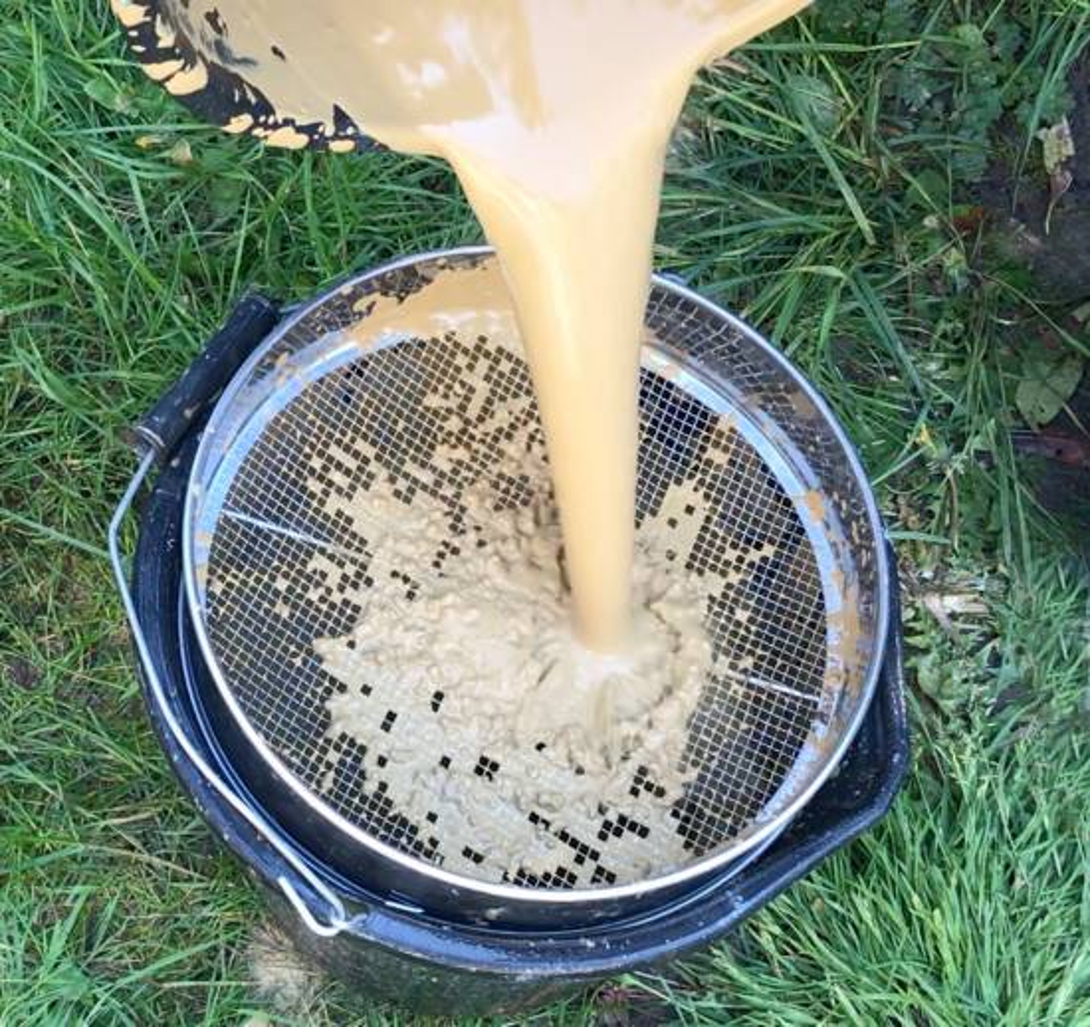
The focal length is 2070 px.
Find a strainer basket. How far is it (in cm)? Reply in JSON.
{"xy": [702, 504], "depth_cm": 96.2}
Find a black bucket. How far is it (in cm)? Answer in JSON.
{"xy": [385, 918], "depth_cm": 81.7}
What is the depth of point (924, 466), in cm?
107.8
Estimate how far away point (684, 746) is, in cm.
91.8
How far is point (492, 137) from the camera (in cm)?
74.0
